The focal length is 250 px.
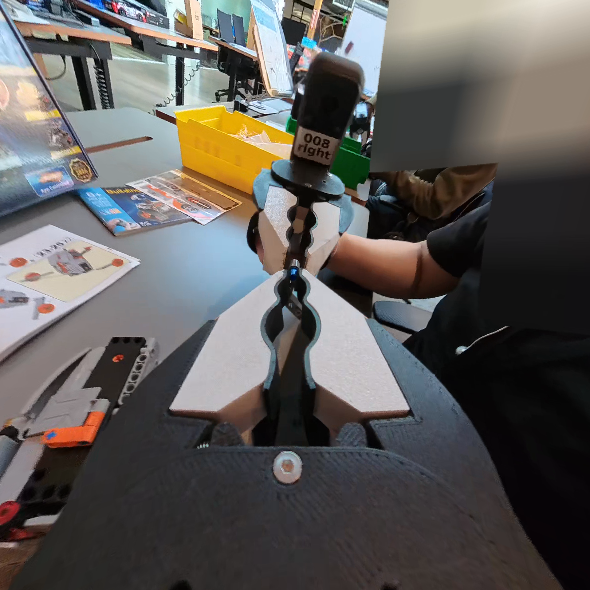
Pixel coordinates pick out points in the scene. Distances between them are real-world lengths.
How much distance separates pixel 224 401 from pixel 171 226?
410 millimetres

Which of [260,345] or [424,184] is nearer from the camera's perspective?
[260,345]

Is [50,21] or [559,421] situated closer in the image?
[559,421]

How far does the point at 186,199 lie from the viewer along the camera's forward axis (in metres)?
0.467

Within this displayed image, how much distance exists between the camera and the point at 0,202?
0.938 feet

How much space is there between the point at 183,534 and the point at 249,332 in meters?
0.054

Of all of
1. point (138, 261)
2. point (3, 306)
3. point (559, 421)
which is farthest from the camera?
point (138, 261)

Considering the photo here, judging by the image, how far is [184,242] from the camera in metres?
0.387

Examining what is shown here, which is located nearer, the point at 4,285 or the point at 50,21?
the point at 4,285

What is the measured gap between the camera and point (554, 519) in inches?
7.18

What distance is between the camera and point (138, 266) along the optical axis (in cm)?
32.6

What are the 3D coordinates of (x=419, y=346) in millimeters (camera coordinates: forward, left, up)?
(353, -178, -74)

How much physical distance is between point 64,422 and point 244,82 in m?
5.703

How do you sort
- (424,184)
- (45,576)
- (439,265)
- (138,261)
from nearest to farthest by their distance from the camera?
(45,576), (138,261), (439,265), (424,184)

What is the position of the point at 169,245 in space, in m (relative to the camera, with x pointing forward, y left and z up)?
(0.373, 0.189, 0.075)

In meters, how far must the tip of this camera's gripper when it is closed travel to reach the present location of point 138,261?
0.276

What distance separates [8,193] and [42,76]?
0.163 m

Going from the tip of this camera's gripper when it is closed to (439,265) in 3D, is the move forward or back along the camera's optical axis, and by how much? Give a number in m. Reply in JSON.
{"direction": "forward", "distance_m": 0.235}

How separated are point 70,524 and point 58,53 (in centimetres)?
235.8

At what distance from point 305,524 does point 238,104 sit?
129.2 cm

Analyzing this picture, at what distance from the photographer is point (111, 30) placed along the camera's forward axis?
66.01 inches

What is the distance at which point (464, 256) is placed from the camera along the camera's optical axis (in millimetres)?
356

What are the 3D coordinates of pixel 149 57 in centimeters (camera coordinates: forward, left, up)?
(460.4, 271.2, 441.0)

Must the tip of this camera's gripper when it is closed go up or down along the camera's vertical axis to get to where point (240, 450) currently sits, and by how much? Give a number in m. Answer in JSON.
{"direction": "down", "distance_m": 0.048}

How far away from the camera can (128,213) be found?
0.387 metres

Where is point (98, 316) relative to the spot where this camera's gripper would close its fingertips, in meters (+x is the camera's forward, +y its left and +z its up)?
(0.110, 0.209, -0.037)

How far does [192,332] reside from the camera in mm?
284
